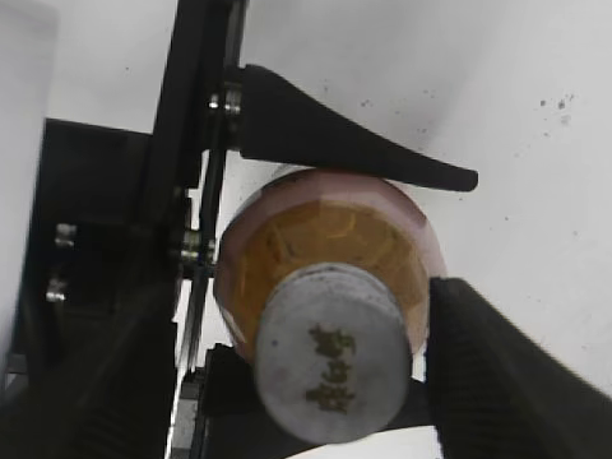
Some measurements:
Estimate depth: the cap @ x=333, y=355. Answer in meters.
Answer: 0.116 m.
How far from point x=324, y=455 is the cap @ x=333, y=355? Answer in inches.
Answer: 10.1 in.
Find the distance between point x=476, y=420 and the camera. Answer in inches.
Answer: 3.7 in.
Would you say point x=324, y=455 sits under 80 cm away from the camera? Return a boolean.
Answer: True
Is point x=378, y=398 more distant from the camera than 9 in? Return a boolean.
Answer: False
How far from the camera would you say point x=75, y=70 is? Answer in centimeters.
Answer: 31.8 cm.
